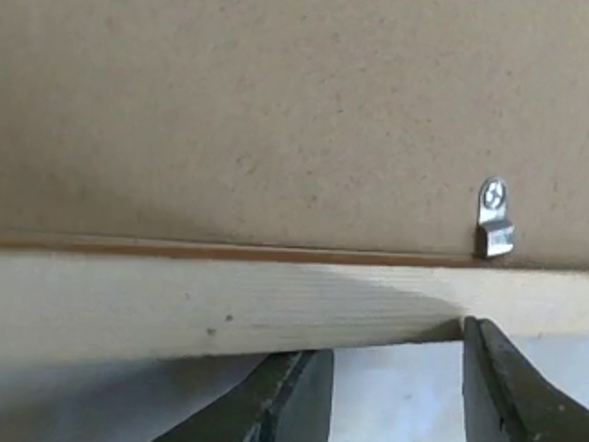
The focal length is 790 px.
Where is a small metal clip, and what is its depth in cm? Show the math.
Position in the image: (493, 236)
Edges: (495, 178), (495, 256)
Size in pixels = 256 - 178 = 78 px
True size ~ 1.9 cm
Distance from the camera = focal length * true size / size in pixels = 790 * 1.9 / 78 = 19.2 cm
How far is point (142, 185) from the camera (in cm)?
12.2
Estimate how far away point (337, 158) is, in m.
0.145
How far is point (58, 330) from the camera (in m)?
0.115
